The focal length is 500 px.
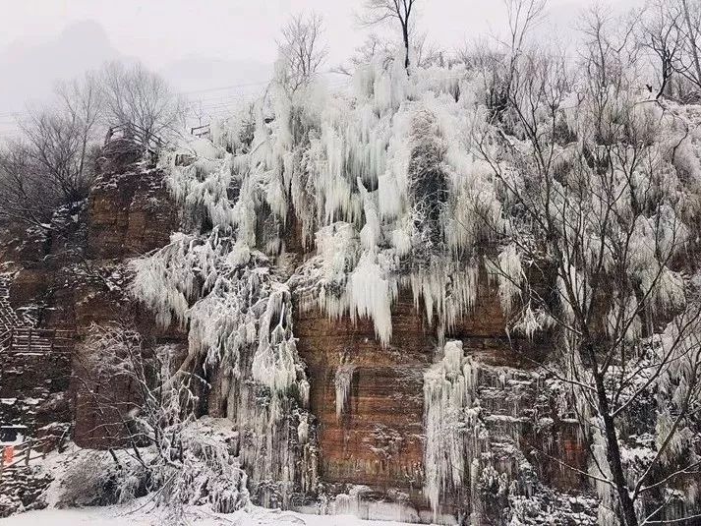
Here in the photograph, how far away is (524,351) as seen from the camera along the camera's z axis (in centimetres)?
1225

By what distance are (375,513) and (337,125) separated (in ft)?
34.8

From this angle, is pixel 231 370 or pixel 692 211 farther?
pixel 231 370

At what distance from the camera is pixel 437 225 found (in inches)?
504

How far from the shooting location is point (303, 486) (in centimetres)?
1260

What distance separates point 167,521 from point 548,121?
14.3 meters

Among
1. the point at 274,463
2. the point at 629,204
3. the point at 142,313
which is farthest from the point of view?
the point at 142,313

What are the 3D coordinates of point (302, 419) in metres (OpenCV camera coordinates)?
(-1.25, 4.08, 12.94)

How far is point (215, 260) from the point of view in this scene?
14959 millimetres

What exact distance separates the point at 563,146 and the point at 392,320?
6664 mm

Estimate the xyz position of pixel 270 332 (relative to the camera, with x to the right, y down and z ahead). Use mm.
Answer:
(-2163, 1898, 13492)

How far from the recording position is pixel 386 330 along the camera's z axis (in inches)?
492

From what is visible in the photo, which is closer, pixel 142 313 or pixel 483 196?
pixel 483 196

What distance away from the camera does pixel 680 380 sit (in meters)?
10.8

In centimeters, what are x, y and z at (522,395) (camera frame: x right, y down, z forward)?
(410, 316, 1178)

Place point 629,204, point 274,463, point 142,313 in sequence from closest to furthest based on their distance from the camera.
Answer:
point 629,204, point 274,463, point 142,313

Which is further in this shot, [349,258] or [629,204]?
[349,258]

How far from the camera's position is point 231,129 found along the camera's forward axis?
681 inches

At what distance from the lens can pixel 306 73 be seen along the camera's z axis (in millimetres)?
19231

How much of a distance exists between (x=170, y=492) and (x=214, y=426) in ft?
6.28

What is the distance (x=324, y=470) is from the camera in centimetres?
1262

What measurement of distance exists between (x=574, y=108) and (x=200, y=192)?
452 inches

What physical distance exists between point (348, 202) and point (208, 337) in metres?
5.45
